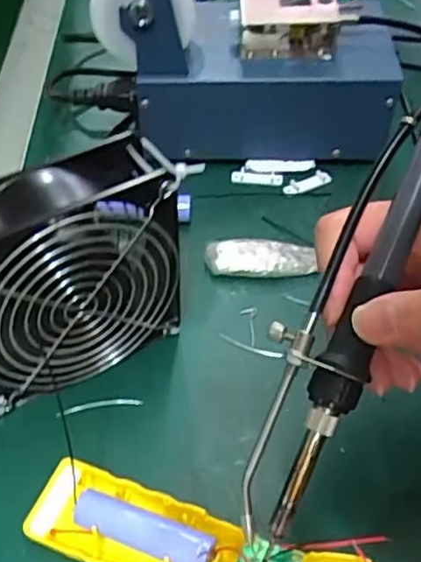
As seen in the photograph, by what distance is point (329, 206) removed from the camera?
1.550 feet

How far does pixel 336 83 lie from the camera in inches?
17.59

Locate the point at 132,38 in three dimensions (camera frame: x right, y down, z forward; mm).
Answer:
(-51, -157, 430)

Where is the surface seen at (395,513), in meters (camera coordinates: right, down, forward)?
(0.093, 0.117, 0.320)

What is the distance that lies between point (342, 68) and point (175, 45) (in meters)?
0.11

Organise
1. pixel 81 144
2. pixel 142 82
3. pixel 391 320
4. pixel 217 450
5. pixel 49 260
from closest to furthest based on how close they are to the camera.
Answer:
pixel 391 320, pixel 49 260, pixel 217 450, pixel 142 82, pixel 81 144

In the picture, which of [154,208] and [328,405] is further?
[154,208]

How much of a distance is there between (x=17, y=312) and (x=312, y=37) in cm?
29.5

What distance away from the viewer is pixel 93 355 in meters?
0.35

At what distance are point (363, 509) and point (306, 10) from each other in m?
0.32

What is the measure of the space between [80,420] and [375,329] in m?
0.18

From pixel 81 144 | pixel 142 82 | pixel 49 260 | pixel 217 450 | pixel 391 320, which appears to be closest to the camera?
pixel 391 320

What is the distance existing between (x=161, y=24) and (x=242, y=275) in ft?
0.54

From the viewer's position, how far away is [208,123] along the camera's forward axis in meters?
0.47

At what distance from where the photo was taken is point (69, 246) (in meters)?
0.29

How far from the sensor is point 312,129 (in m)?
0.47

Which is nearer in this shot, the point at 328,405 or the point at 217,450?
the point at 328,405

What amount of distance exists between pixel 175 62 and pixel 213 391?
0.22m

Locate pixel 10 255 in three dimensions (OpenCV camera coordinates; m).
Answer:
(-0.087, -0.011, 0.276)

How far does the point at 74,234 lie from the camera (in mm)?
290

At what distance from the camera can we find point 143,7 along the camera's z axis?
41.1cm

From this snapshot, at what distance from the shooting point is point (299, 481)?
0.25 meters

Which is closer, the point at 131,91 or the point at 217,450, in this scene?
the point at 217,450
